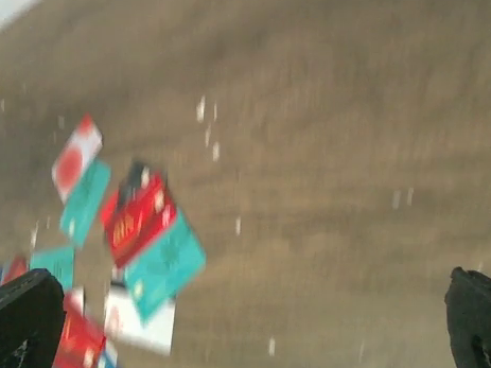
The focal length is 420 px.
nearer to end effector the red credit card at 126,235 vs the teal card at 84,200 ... The red credit card.
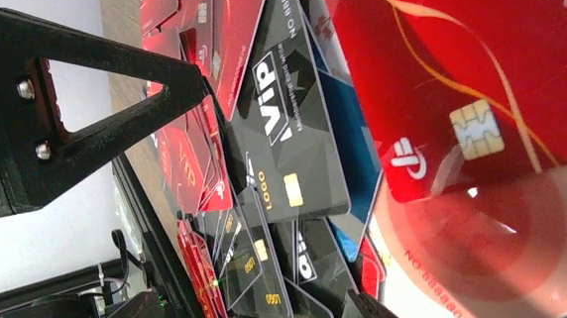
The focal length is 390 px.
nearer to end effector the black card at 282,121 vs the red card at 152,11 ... The black card.
